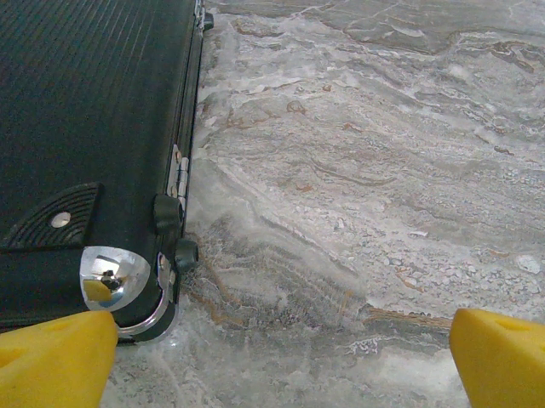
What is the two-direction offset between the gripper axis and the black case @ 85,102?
Left: 3 inches; up: 2 inches
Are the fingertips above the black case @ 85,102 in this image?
No
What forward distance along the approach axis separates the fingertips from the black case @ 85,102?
3 inches
